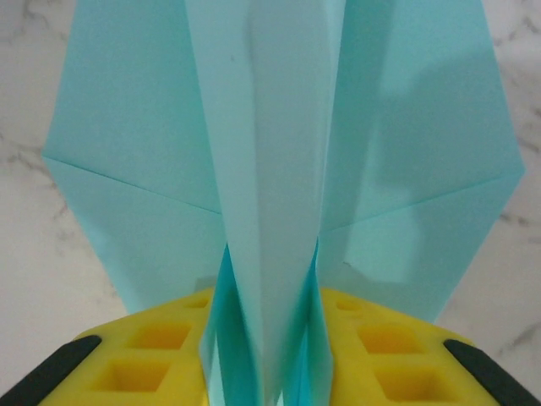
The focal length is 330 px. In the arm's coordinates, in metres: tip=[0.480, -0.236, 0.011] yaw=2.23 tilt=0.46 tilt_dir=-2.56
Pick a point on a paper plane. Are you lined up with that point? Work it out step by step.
Paper plane: at (279, 127)
Going straight down, the gripper lands at: (272, 304)
Gap right in the image ≈ 0.000 m
Gap up in the image ≈ 0.048 m
Image right, in the arm's axes = (cos(yaw), sin(yaw)) = (cos(2.23), sin(2.23)) = (-0.612, 0.790)
Image up, in the arm's axes = (-sin(yaw), cos(yaw)) = (-0.790, -0.612)
Move = gap right * image right + gap up * image up = 0.000 * (-0.612, 0.790) + 0.048 * (-0.790, -0.612) = (-0.038, -0.029) m
Goal = tip + move = (0.480, -0.236) + (-0.038, -0.029) = (0.442, -0.265) m
Length of the move = sqrt((-0.038)^2 + (-0.029)^2) = 0.048 m
Lined up (within 0.02 m)? 0.048 >= 0.02, so no
